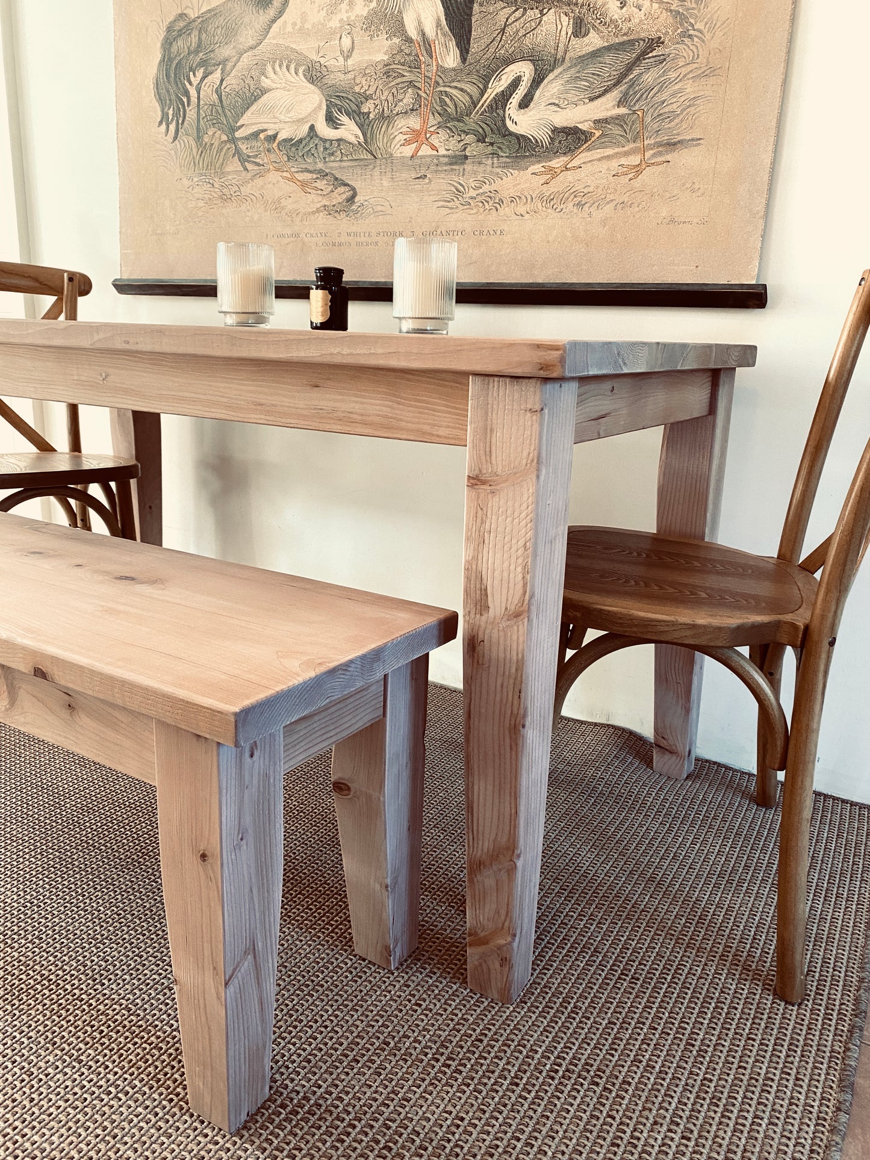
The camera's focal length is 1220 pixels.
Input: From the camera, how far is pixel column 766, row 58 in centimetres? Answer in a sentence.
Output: Seen from the camera, pixel column 766, row 58 lies at a depth of 180 centimeters.
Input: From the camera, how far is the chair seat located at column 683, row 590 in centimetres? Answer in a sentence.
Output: Seen from the camera, the chair seat located at column 683, row 590 lies at a depth of 155 centimeters.
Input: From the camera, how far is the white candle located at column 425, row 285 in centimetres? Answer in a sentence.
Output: Seen from the camera, the white candle located at column 425, row 285 lies at a depth of 156 centimeters.
